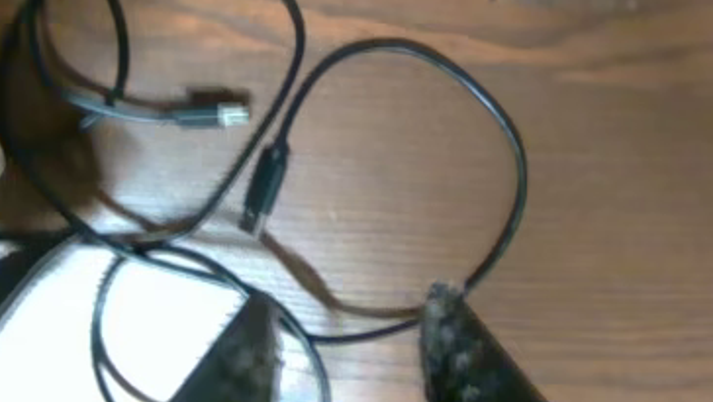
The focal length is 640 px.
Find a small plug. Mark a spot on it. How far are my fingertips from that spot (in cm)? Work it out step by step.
Where the fingertips would meet: pixel (335, 356), depth ≈ 9.5 cm
Small plug: pixel (275, 157), depth ≈ 31.9 cm
Forward = object depth - fingertip depth = 31.9 - 9.5 = 22.4 cm
Right of the fingertips ≈ -3.1 cm
Down from the fingertips ≈ -1.7 cm
Total distance = √(forward² + right² + down²) = √(22.4² + (-3.1)² + (-1.7)²) = 22.7 cm
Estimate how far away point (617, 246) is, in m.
0.34
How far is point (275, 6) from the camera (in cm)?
31.6
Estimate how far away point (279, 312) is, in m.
0.33
